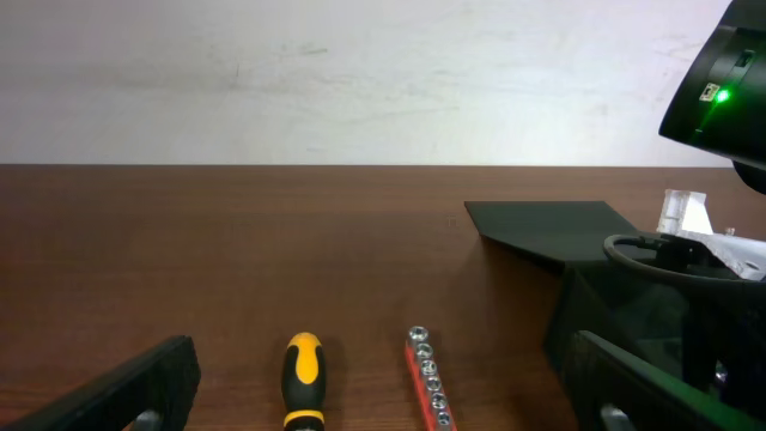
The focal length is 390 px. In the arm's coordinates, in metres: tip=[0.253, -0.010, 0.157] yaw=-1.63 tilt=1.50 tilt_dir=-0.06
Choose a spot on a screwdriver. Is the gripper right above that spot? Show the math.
Screwdriver: at (304, 375)
Going straight down, the gripper lands: below the picture
Error right in the picture ≈ -0.045 m
Error up in the picture ≈ 0.100 m
Picture right, in the arm's axes = (cos(yaw), sin(yaw)) = (cos(-1.63), sin(-1.63)) = (-0.059, -0.998)
Picture up, in the arm's axes = (-sin(yaw), cos(yaw)) = (0.998, -0.059)
Move = error right × picture right + error up × picture up = -0.045 × (-0.059, -0.998) + 0.100 × (0.998, -0.059) = (0.102, 0.039) m
Goal = tip + move = (0.253, -0.010) + (0.102, 0.039) = (0.355, 0.029) m
Length of the move = √(0.102² + 0.039²) = 0.109 m
Lined up (within 0.02 m)? 0.109 ≥ 0.02, so no
